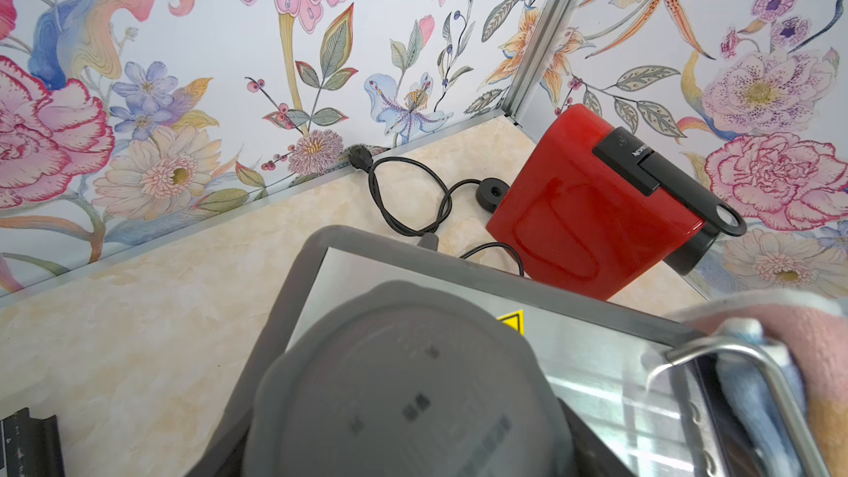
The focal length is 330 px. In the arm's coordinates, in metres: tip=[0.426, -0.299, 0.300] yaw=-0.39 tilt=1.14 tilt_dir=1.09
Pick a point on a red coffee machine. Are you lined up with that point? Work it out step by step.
Red coffee machine: pixel (599, 211)
Going straight down, the gripper lands at: (411, 419)
Offset right in the image ≈ 0.245 m
Offset up in the image ≈ 0.230 m
Image right, in the arm's axes = (cos(yaw), sin(yaw)) = (cos(-0.39), sin(-0.39)) = (0.925, -0.380)
Image up, in the arm's axes = (-sin(yaw), cos(yaw)) = (0.380, 0.925)
Move = offset right × image right + offset up × image up = 0.245 × (0.925, -0.380) + 0.230 × (0.380, 0.925) = (0.314, 0.120) m
Target = tip + move = (0.426, -0.299) + (0.314, 0.120) = (0.740, -0.179) m
Distance to move = √(0.314² + 0.120²) = 0.336 m
Lined up (within 0.02 m)? 0.336 ≥ 0.02, so no
